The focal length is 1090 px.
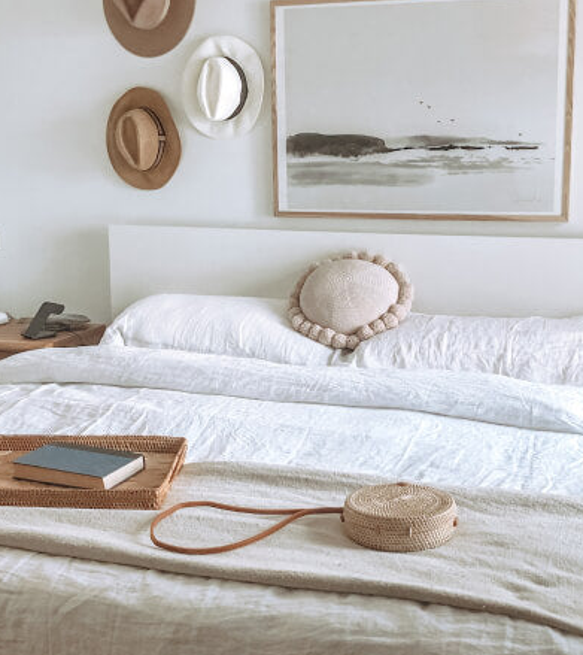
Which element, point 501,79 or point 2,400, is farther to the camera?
point 501,79

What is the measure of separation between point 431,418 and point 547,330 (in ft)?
2.07

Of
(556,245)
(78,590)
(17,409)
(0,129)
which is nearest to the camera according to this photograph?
(78,590)

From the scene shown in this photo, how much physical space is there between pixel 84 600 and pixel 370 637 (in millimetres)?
437

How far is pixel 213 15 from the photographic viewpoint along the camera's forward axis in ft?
12.0

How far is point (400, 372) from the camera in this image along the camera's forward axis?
9.15 feet

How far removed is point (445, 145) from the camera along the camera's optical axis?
135 inches

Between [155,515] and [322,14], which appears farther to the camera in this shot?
[322,14]

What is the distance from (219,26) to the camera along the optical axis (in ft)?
12.0

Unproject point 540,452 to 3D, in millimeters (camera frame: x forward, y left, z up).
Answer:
(2315, -533, -268)

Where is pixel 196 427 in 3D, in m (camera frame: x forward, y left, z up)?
(2.51, 0.22, -0.23)

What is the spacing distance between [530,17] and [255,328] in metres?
1.25

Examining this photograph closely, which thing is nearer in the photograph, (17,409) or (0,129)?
(17,409)

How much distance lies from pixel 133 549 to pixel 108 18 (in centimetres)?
250

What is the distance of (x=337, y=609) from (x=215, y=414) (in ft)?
3.60

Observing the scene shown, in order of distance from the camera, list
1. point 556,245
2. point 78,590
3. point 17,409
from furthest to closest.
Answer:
point 556,245 > point 17,409 > point 78,590

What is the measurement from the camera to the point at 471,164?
134 inches

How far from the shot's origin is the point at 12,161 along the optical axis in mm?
4001

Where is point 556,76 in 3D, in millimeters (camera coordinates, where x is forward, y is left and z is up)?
(3279, -801, 755)

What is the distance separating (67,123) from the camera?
3.89 meters

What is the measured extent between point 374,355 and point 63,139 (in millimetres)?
1532

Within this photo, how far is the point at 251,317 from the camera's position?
3.29 meters

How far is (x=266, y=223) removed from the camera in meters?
3.70
